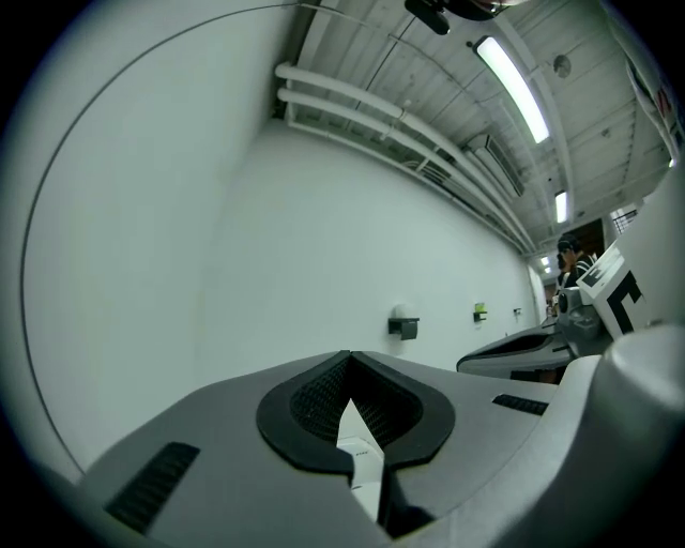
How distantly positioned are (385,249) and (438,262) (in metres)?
0.580

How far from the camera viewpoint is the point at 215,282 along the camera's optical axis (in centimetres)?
63.8

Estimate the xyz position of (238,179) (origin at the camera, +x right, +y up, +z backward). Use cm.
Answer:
(-65.0, 55.5, -78.8)

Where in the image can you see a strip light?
(513,76)

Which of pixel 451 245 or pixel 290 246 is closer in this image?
pixel 290 246

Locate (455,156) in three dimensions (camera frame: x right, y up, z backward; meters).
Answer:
(1.033, 1.093, -1.173)

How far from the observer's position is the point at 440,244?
1394mm

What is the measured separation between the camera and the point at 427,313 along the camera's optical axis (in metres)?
1.117

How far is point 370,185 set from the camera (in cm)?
120.1

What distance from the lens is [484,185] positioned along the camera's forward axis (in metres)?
1.436

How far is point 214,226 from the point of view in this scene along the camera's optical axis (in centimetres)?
67.5

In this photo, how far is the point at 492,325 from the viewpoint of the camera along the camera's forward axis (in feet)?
5.146

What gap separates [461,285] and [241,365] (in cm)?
182.6

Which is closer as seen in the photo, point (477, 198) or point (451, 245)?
point (451, 245)

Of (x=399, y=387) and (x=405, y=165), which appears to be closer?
(x=399, y=387)

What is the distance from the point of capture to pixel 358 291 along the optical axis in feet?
3.047

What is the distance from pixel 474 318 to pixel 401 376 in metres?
1.914

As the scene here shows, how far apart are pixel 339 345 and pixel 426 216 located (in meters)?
1.350
